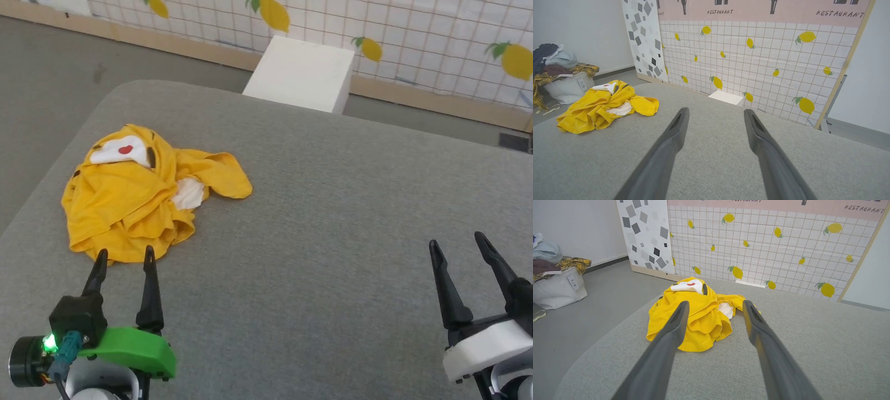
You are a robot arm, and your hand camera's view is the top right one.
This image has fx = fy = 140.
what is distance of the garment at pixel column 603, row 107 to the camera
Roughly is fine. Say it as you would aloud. thirty-three centimetres
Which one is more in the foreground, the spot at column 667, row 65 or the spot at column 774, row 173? the spot at column 774, row 173
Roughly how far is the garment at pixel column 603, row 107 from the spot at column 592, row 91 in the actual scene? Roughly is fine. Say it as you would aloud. thirteen centimetres
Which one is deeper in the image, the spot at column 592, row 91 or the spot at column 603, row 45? the spot at column 603, row 45
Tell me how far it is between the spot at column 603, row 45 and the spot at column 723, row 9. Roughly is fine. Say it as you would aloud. one hundred fifty centimetres
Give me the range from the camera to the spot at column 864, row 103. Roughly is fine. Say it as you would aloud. seventy-four centimetres
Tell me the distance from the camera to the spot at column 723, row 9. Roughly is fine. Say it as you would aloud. seventy-nine centimetres
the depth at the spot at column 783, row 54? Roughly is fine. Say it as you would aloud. seventy-two centimetres
